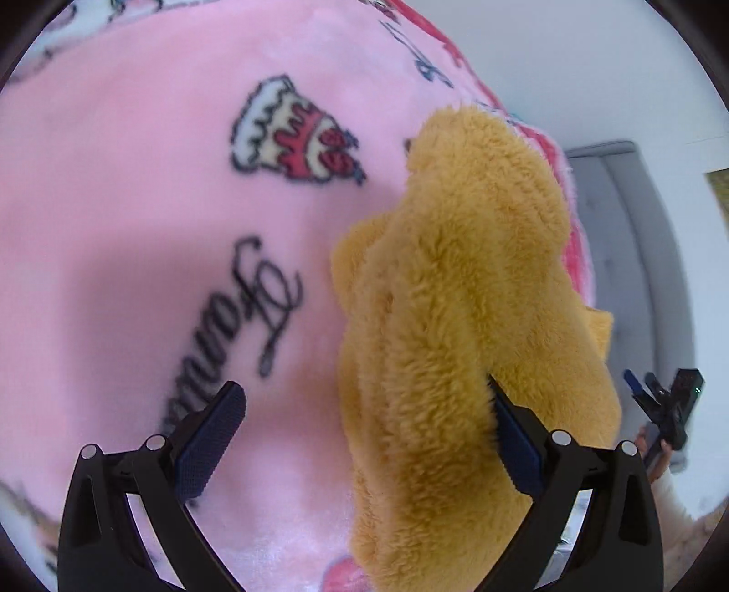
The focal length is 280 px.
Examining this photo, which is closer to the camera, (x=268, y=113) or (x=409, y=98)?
(x=268, y=113)

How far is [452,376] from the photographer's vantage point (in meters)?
0.087

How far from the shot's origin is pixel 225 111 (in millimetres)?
127

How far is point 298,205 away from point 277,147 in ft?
0.141

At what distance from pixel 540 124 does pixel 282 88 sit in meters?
1.334

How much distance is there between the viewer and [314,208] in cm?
16.6

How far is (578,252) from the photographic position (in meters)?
0.716

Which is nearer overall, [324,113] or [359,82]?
[324,113]

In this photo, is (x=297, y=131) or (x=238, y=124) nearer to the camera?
(x=238, y=124)

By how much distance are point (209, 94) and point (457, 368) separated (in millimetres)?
203

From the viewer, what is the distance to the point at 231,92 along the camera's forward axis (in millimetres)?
129

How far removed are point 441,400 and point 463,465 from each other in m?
0.027

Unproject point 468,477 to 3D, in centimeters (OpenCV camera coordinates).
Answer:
(4.0, 6.2, 8.1)

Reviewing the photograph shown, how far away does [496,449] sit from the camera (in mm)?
84

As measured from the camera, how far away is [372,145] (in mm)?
208

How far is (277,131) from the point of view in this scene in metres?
0.152

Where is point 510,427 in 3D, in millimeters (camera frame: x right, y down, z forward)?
(51, 41, 77)
